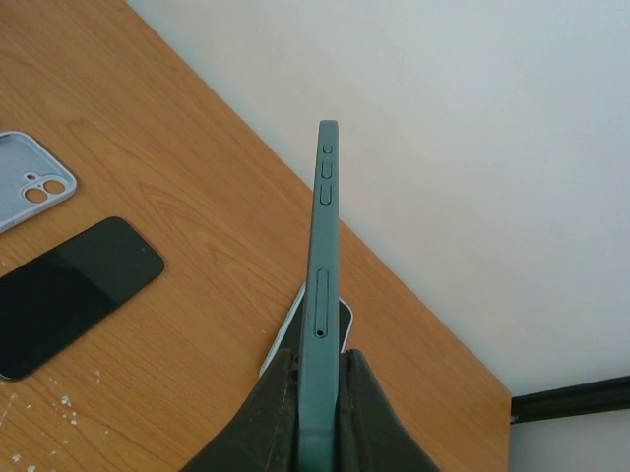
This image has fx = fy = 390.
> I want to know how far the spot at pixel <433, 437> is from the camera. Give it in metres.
That's 0.473 metres.
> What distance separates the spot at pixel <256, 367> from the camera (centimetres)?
38.0 centimetres or so.
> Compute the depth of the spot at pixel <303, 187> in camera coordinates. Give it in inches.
The camera is 21.9 inches from the spot at pixel <303, 187>.
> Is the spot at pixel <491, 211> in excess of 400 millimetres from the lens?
Yes.
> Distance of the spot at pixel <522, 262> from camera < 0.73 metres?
Yes.
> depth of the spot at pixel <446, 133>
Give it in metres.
Estimated at 0.450 metres.
